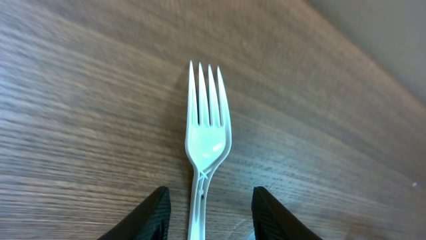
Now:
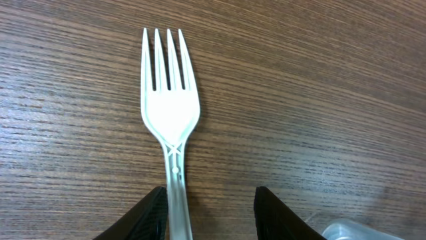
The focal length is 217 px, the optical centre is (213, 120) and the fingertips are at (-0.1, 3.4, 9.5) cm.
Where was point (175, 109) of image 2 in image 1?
[210, 141]
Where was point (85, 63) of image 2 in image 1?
[137, 86]
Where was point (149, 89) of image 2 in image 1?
[194, 122]
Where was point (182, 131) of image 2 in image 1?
[213, 159]
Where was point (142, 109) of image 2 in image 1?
[186, 138]
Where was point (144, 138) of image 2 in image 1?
[177, 161]
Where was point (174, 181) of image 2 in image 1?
[198, 201]
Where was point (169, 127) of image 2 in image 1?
[203, 156]
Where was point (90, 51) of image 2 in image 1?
[142, 76]
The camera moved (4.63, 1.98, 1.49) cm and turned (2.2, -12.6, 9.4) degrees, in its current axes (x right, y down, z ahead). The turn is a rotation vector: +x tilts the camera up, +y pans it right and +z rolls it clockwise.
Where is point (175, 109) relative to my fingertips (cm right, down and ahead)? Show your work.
Match in image 1: (210, 141)
Lens distortion: small
Without the rotation = (210, 141) rotated by (-2.2, 12.6, -9.4) degrees = (263, 146)
Parallax in x = 263 - 175 = 88 px
Pixels from centre = 263 - 213 = 50 px
Depth = (focal length · move right - pixels from centre · move ahead) / parallax = (217 · 4.63 - 50 · 1.49) / 88 = (1004.71 - 74.5) / 88 = 930.21 / 88 = 10.6 cm
Right of the camera = (x - centre x) · depth / focal length = (175 - 213) · 10.6 / 217 = -1.9 cm
Down from the camera = (y - centre y) · depth / focal length = (109 - 120) · 10.6 / 217 = -0.5 cm
From the fingertips = (right, down, depth) - fingertips = (-1.9, -0.5, 10.6) - (-0.1, 3.4, 9.5) = (-1.8, -3.9, 1.1) cm
Between the fingers? no
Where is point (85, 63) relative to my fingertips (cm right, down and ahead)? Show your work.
Match in image 1: (137, 86)
Lens distortion: small
Without the rotation = (137, 86) rotated by (-2.2, 12.6, -9.4) degrees = (184, 104)
Parallax in x = 184 - 85 = 99 px
Pixels from centre = 184 - 213 = -29 px
Depth = (focal length · move right - pixels from centre · move ahead) / parallax = (217 · 4.63 - (-29) · 1.49) / 99 = (1004.71 - (-43.21)) / 99 = 1047.92 / 99 = 10.6 cm
Right of the camera = (x - centre x) · depth / focal length = (85 - 213) · 10.6 / 217 = -6.3 cm
Down from the camera = (y - centre y) · depth / focal length = (63 - 120) · 10.6 / 217 = -2.8 cm
From the fingertips = (right, down, depth) - fingertips = (-6.3, -2.8, 10.6) - (-0.1, 3.4, 9.5) = (-6.2, -6.2, 1.1) cm
Between the fingers? no
